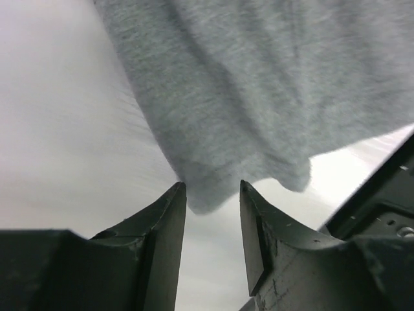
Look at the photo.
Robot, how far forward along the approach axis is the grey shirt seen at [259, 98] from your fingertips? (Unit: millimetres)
Approximately 42 millimetres.
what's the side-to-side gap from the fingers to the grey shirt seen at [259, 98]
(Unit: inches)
Right: 1.1 inches.
